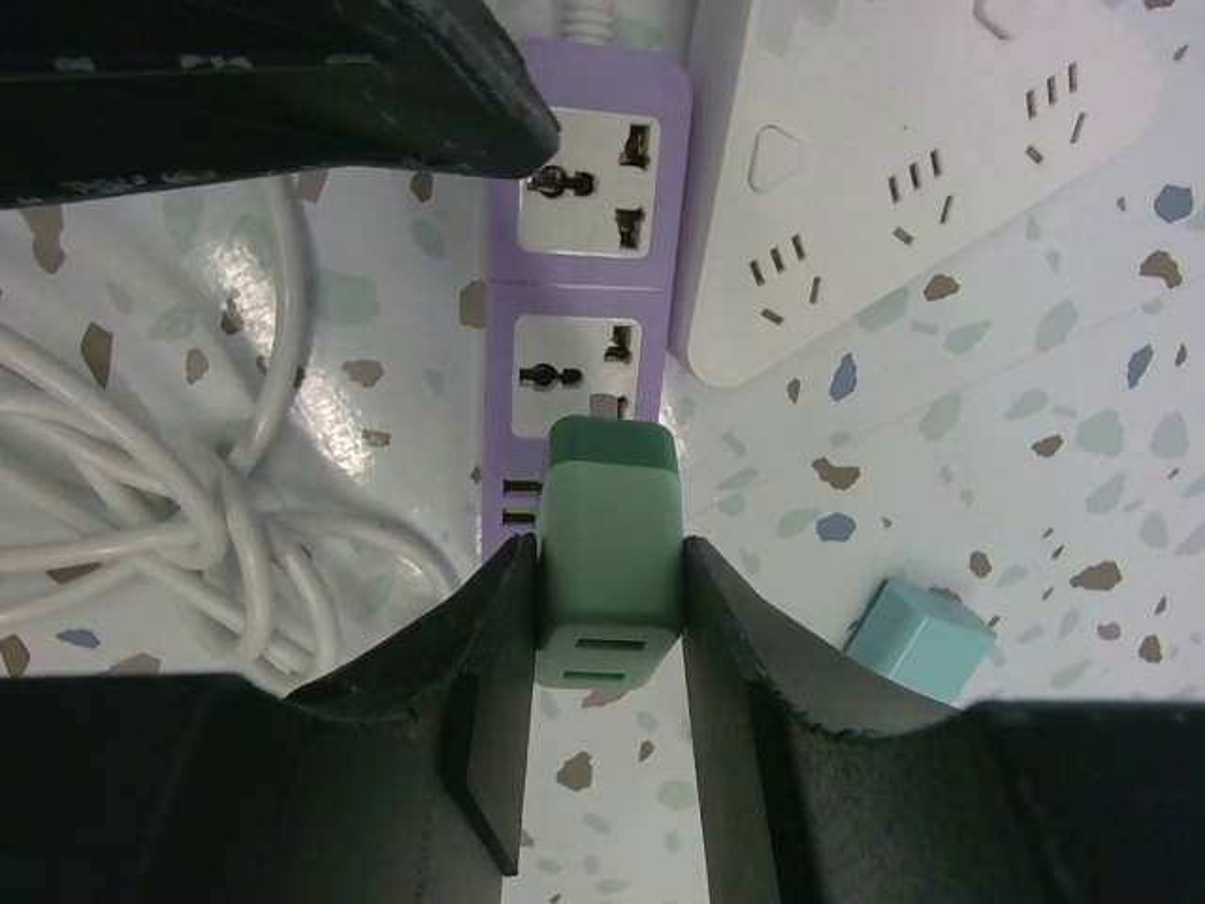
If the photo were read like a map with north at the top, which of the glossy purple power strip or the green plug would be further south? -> The green plug
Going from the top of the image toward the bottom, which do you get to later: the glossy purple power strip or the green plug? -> The green plug
